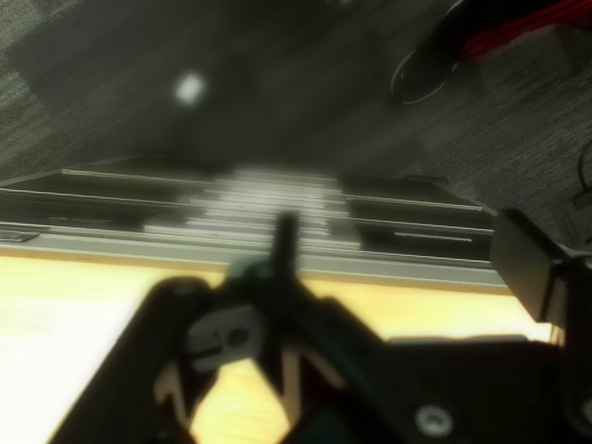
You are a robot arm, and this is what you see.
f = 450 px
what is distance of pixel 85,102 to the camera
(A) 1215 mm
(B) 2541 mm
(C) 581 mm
A
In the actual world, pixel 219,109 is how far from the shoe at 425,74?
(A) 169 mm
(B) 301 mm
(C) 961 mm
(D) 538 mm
D
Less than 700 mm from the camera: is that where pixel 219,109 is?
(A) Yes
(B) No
B
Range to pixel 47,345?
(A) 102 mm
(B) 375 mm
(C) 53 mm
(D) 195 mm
B
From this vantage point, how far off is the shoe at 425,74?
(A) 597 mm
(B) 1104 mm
B
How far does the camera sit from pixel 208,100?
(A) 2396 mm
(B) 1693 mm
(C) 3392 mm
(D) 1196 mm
D
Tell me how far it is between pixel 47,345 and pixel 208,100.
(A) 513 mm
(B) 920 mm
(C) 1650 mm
B
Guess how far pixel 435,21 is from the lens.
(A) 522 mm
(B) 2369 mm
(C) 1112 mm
C
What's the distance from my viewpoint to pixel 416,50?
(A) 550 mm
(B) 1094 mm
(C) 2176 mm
B
